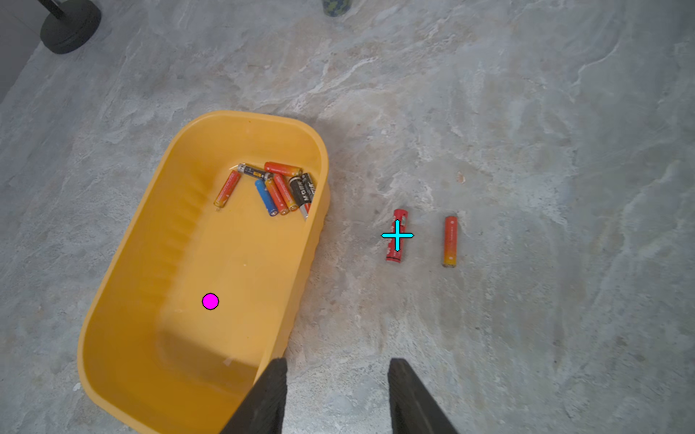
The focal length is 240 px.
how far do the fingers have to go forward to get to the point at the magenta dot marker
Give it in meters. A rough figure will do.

Roughly 0.14 m.

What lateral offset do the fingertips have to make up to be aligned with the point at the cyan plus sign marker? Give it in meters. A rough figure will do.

0.05 m right.

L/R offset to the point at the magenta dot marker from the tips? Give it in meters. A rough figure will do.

0.13 m left.

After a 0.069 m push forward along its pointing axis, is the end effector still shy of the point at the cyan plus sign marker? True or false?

True.

